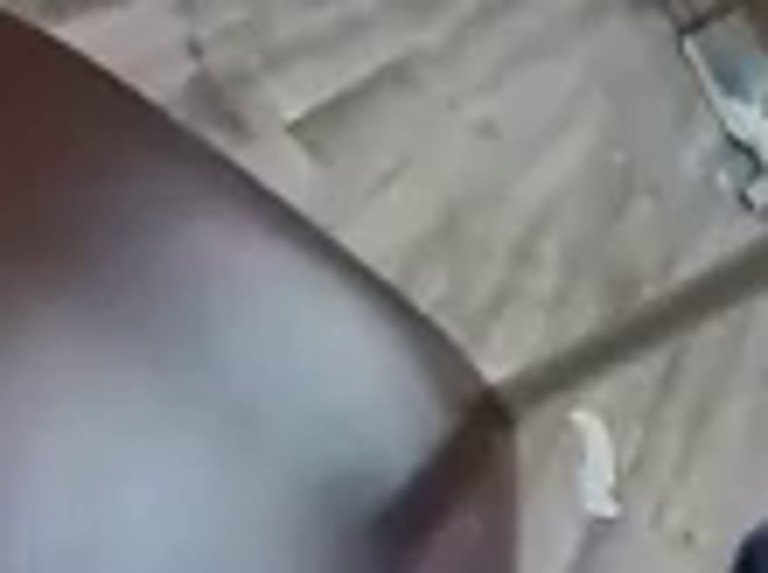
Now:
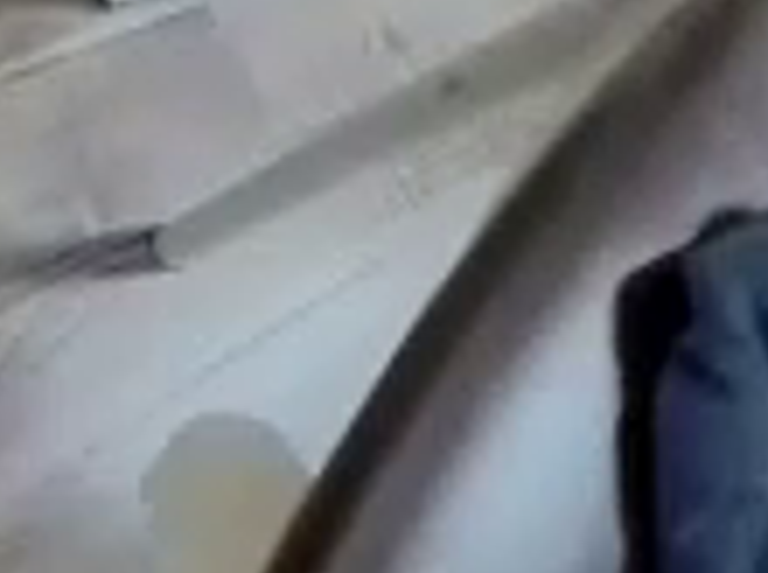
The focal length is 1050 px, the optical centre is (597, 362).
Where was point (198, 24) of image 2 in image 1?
out of view
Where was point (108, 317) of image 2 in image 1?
out of view
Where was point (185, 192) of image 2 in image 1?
out of view
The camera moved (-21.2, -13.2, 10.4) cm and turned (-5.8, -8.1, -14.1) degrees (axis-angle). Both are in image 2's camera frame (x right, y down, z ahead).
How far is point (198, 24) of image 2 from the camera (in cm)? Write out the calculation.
Match in image 1: out of view, so can't triangulate
Estimated depth ≈ 60.6 cm
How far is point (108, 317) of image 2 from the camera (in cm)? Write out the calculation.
Match in image 1: out of view, so can't triangulate
Estimated depth ≈ 54.2 cm
